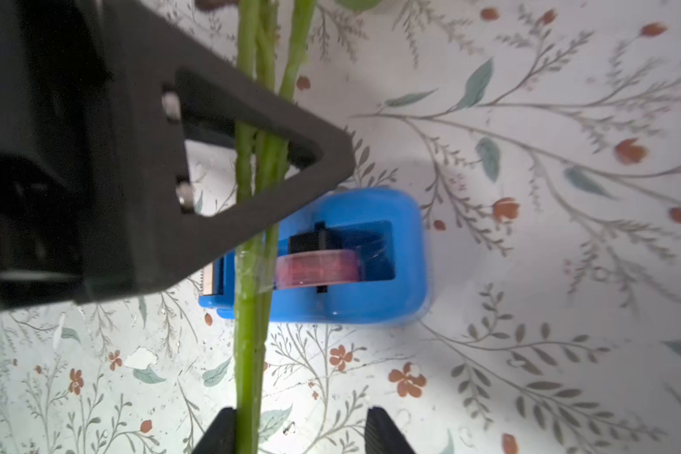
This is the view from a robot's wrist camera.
Prompt: what in-plane offset gets the end effector aligned with the tape in the wrist cam view
Response: Move 0.4 cm right and 3.1 cm up to align with the tape.

Prompt: Distance from the end of the fingers to the stems, please.
Response: The fingertips are 5.0 cm from the stems.

Prompt: how far ahead of the gripper tips is the tape along its axis
Response: Around 4.1 cm forward.

